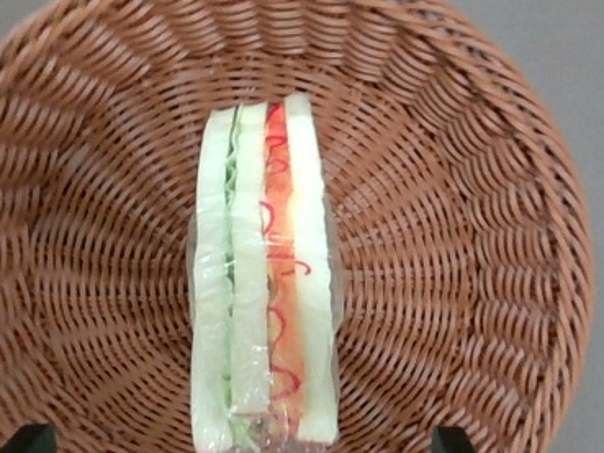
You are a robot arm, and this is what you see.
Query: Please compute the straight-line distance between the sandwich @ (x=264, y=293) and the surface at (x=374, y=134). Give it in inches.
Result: I get 4.8 in.
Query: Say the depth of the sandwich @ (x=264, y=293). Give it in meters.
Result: The sandwich @ (x=264, y=293) sits about 0.211 m away.
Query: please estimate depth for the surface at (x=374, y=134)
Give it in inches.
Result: Its depth is about 11.9 in.
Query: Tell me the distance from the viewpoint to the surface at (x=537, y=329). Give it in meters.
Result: 0.281 m.
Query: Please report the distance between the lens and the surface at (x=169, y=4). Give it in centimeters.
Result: It's 26.3 cm away.
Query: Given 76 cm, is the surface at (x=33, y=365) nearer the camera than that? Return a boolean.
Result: true
